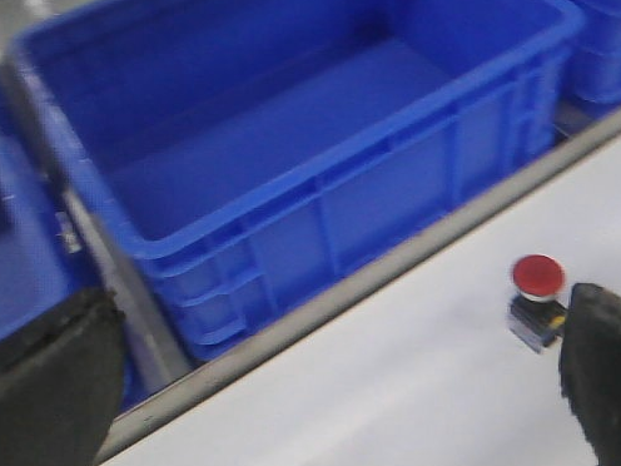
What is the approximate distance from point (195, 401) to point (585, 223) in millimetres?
387

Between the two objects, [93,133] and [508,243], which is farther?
[93,133]

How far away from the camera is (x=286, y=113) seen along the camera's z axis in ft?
2.279

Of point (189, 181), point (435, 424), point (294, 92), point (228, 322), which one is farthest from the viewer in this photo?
point (294, 92)

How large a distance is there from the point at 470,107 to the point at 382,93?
22.3cm

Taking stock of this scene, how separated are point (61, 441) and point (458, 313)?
480 mm

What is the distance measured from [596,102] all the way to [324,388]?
1.299 feet

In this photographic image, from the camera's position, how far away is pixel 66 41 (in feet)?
1.928

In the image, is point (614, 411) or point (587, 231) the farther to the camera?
point (587, 231)

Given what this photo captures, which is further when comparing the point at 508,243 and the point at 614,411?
the point at 508,243

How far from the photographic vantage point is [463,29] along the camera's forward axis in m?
0.631

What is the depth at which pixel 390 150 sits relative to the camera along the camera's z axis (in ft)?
1.536

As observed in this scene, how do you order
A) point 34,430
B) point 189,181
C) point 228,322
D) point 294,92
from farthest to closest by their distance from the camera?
point 294,92
point 189,181
point 228,322
point 34,430

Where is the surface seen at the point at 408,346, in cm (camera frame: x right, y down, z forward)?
(8.3, 9.5, 52.5)

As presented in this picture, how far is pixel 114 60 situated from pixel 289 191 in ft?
0.980

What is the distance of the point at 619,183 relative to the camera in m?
0.600

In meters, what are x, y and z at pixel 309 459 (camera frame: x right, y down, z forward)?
(0.000, 0.169, 0.478)

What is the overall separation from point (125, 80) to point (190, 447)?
0.368 meters

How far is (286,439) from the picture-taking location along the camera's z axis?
493 millimetres

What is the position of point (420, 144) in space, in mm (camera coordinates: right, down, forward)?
(88, -71, 485)

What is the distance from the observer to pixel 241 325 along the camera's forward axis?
51.3 cm

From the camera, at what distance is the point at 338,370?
0.524 m

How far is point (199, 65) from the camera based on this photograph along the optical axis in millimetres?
676
